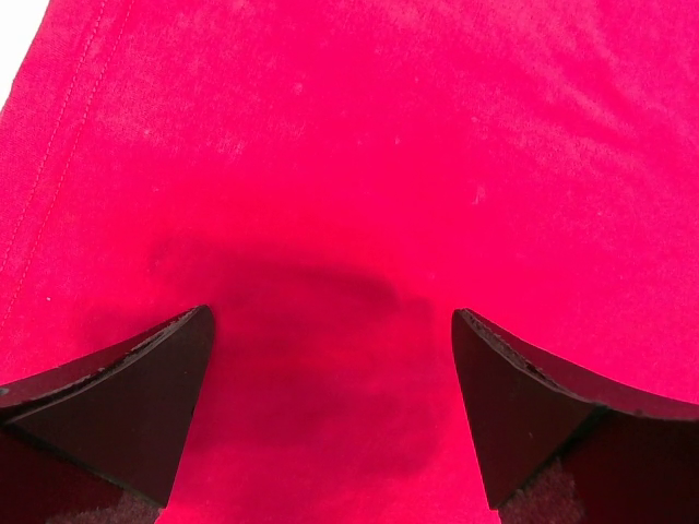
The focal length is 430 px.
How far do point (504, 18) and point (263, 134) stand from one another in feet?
0.368

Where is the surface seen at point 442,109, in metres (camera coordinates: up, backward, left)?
(0.063, -0.172, -0.038)

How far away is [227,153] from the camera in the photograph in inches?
6.02

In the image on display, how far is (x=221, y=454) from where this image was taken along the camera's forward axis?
156 millimetres

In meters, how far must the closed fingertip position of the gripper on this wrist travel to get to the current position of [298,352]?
0.024

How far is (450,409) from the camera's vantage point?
179 millimetres

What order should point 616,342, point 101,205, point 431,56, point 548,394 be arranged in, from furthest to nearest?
point 616,342 → point 431,56 → point 101,205 → point 548,394

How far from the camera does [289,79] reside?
156 millimetres

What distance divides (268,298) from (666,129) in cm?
19.9

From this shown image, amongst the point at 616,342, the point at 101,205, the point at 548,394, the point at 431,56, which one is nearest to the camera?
the point at 548,394

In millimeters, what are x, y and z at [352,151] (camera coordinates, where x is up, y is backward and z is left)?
(44, -164, -2)

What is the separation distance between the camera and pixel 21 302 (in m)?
0.139

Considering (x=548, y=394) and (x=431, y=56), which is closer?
(x=548, y=394)

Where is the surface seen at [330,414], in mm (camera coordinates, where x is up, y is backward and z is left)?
(-57, -166, 7)

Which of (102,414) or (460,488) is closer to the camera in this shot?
(102,414)

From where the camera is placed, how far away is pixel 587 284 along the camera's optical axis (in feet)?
0.633

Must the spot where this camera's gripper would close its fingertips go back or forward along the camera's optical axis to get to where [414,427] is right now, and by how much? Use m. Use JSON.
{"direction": "forward", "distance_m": 0.026}

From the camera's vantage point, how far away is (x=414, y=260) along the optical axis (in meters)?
0.172

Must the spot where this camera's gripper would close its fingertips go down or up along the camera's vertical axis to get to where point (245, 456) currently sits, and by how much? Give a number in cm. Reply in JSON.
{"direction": "down", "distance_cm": 5.3}

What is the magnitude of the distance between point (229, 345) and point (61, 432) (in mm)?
84

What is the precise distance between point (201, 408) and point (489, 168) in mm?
147

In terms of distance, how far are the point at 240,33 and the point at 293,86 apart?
0.084 ft

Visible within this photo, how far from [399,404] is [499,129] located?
0.121 meters

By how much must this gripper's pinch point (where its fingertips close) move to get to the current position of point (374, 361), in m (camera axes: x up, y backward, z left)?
(-0.020, -0.020, -0.016)

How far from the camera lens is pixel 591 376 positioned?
0.088m

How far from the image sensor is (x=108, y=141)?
14.4cm

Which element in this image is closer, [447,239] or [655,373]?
[447,239]
